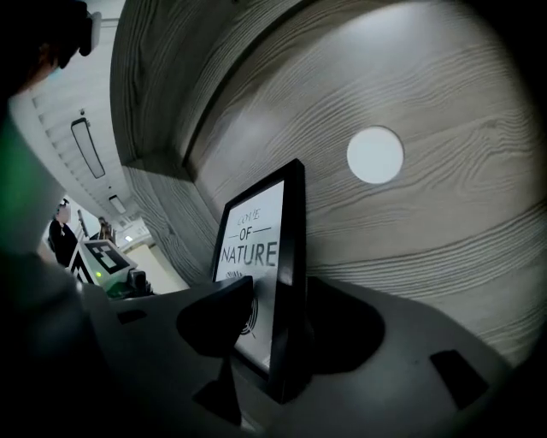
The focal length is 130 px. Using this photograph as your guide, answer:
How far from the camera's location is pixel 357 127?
8.7 cm

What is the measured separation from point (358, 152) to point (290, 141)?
68 mm

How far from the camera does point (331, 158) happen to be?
113mm

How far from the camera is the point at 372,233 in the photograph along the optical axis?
12.3cm

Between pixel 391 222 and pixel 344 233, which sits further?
pixel 344 233

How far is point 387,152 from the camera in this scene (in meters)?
0.08

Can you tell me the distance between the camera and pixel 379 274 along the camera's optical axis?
13.0cm

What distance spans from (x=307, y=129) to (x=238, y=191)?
0.14m

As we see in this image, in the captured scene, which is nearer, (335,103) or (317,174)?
(335,103)

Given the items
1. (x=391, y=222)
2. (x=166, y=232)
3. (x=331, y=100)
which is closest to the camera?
(x=331, y=100)

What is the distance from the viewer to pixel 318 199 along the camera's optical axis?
0.461 feet

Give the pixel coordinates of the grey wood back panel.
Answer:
(444, 256)

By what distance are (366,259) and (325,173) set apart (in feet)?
0.38

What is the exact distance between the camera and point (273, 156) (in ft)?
0.47

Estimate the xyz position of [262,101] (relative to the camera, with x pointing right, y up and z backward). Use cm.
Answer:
(-1.4, 12.5, -11.4)

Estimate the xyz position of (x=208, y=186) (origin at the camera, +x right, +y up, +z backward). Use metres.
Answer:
(-0.134, 0.059, -0.238)

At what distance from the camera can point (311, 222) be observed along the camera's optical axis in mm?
160

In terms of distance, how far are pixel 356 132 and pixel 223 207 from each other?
24.1cm
